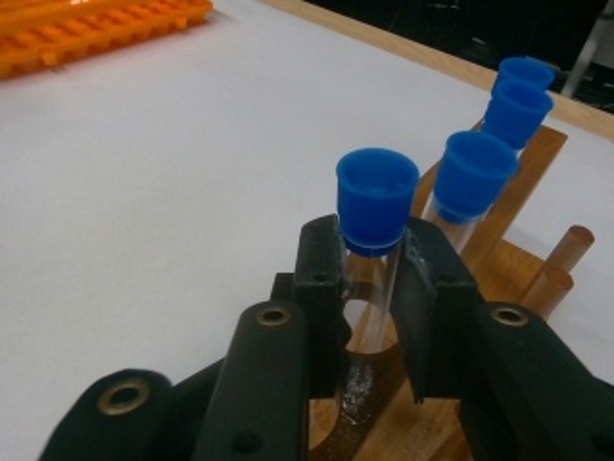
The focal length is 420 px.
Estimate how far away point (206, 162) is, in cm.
28.8
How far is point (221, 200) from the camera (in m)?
0.26
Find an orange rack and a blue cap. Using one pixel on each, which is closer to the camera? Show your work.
Orange rack: pixel (10, 37), depth ≈ 34.5 cm
Blue cap: pixel (378, 173), depth ≈ 7.0 cm
Depths: 7.0 < 34.5
Closer: blue cap
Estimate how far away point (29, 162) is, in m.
0.28
